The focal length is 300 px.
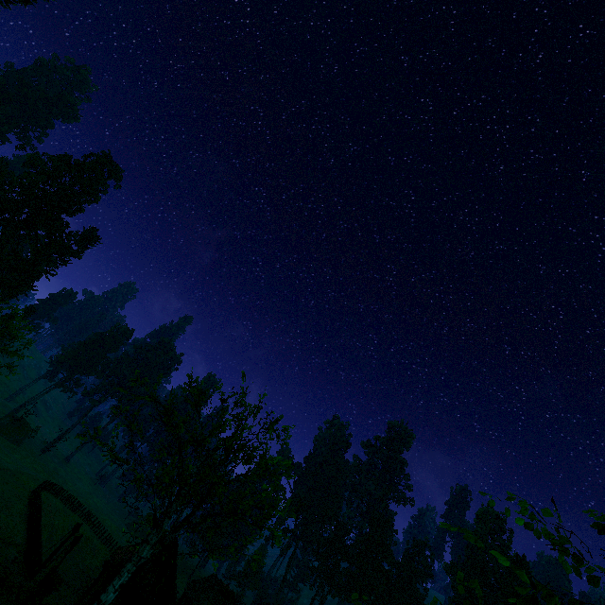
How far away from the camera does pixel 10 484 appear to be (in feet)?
110

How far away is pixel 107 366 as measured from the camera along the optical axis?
253ft

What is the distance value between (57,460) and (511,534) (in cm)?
10709

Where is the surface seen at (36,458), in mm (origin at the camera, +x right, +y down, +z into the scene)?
(-50802, 29868, 57750)

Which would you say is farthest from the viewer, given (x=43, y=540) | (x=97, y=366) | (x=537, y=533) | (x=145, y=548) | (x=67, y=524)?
(x=97, y=366)

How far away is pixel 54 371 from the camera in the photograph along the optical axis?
79875mm

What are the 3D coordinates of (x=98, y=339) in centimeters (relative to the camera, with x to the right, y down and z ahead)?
(-5101, 935, 7575)

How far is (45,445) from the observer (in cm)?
7175

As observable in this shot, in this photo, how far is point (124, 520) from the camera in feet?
237

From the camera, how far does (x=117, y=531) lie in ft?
194

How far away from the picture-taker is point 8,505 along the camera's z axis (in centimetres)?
2953

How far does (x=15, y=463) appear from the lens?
42031 millimetres

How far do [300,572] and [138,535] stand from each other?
41.8m

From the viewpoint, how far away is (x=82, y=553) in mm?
39812

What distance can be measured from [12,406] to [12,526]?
65.0m

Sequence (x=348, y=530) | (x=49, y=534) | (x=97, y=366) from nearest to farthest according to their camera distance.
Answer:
1. (x=49, y=534)
2. (x=348, y=530)
3. (x=97, y=366)

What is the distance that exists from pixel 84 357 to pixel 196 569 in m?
55.5

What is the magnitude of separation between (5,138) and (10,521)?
9185 cm

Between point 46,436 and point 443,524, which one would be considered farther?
point 46,436

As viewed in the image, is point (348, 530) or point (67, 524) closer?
point (67, 524)

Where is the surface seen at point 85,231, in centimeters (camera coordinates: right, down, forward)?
(-4563, -1501, 6362)

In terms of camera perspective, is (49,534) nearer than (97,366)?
Yes

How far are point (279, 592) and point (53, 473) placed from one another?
4997 centimetres
